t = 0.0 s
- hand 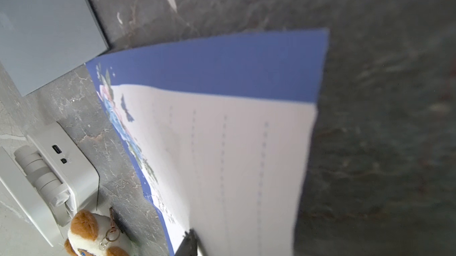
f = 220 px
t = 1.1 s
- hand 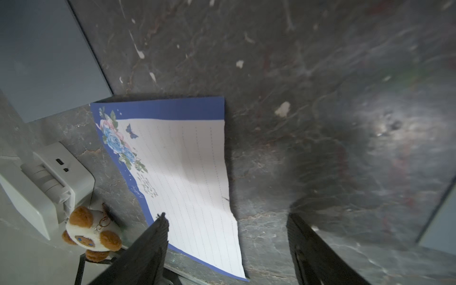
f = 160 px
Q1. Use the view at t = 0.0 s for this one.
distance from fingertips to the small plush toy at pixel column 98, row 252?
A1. 0.188 meters.

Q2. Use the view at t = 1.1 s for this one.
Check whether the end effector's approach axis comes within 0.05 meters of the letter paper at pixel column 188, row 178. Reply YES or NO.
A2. YES.

